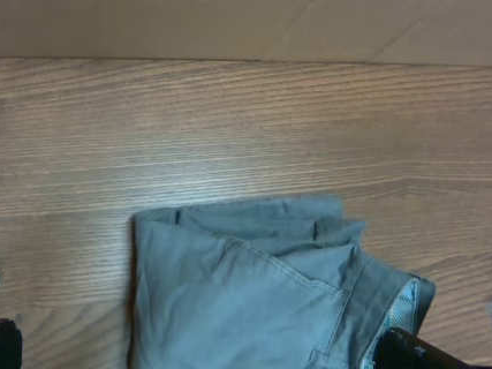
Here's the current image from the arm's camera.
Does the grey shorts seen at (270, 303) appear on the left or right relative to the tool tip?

right

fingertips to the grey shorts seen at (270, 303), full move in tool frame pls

7.1 cm right, 18.3 cm down, 23.0 cm forward

